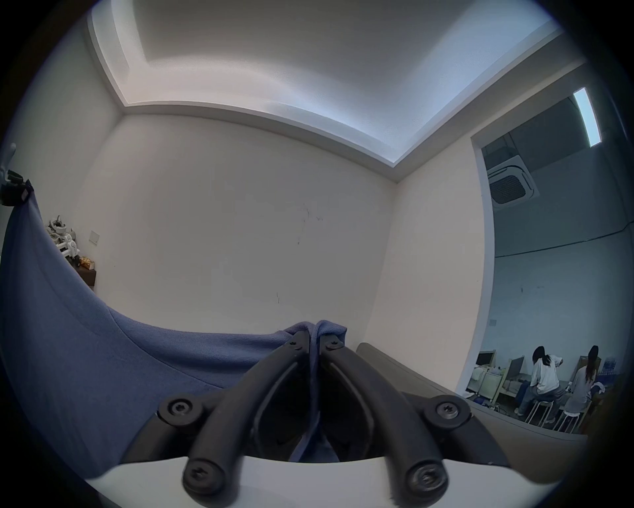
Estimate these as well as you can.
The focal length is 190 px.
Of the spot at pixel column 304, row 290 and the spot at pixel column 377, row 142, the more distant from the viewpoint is the spot at pixel column 377, row 142.
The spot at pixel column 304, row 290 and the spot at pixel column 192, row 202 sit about one hundred three centimetres from each other.
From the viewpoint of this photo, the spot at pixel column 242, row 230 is one hundred nineteen centimetres away.
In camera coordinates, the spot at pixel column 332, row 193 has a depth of one hundred thirty-seven centimetres.
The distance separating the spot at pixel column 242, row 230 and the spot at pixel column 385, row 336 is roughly one hundred fifteen centimetres.
